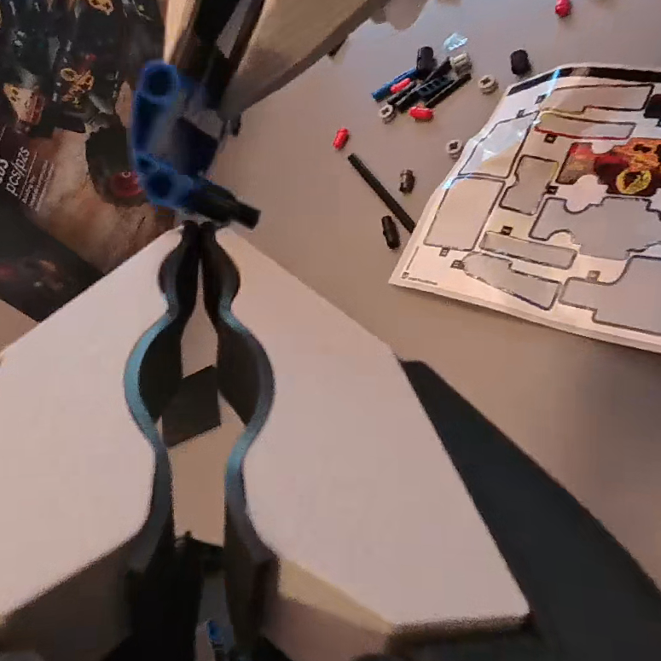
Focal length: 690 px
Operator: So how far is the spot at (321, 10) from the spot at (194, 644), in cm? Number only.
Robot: 17.1
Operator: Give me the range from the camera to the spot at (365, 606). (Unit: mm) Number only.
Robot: 67
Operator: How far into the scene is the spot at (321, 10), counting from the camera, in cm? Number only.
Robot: 13.4
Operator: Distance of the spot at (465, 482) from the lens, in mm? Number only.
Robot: 82
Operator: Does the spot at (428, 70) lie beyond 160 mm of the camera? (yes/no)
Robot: Yes
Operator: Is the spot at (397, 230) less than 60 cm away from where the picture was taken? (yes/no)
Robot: Yes
